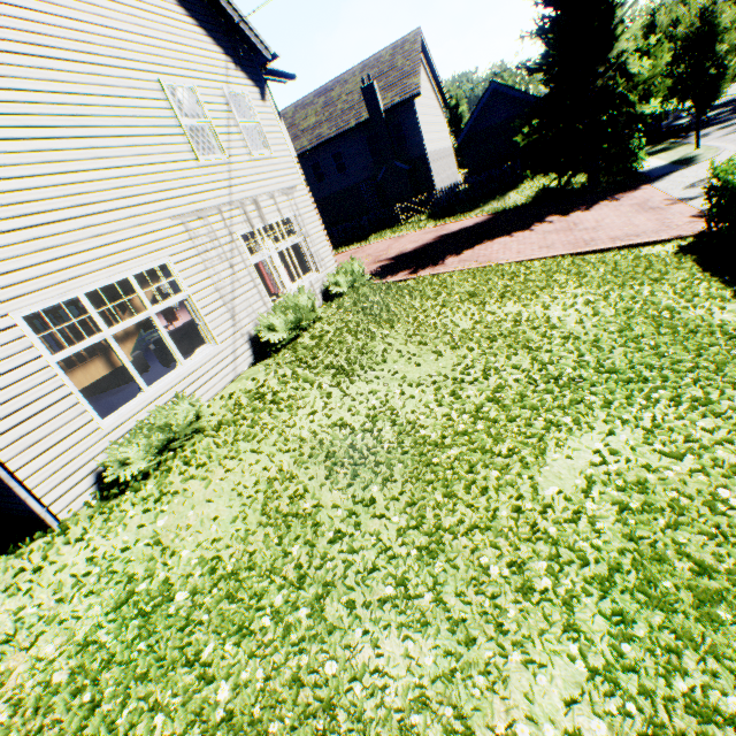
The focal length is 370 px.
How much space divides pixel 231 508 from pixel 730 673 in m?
4.87

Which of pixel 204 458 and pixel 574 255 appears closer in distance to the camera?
pixel 204 458

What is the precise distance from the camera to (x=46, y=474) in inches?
207

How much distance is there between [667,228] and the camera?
10.9m

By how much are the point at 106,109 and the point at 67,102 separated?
666 mm

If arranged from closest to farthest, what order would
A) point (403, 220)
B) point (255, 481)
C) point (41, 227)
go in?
1. point (255, 481)
2. point (41, 227)
3. point (403, 220)

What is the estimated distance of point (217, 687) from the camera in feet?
10.3

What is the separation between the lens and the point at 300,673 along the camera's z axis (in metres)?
3.05

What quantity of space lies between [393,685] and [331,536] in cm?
158

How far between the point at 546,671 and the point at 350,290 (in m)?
10.4

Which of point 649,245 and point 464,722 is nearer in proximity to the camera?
point 464,722

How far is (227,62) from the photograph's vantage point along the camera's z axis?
954 centimetres

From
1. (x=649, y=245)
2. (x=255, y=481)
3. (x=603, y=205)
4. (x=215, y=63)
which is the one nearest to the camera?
(x=255, y=481)

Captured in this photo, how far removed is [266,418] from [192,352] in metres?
6.95

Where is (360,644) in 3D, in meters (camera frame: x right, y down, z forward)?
(-0.07, 2.42, 3.22)

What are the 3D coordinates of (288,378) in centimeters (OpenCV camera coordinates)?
(-157, 22, 724)

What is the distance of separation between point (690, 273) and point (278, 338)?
9322 millimetres

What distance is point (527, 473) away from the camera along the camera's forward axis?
4270 millimetres

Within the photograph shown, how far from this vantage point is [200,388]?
7.62m

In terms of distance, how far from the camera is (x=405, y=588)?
11.6 feet

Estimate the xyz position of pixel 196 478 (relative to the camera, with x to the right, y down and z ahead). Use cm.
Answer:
(-246, 159, 527)

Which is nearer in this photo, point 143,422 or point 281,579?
point 281,579

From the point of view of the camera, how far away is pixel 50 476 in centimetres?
528
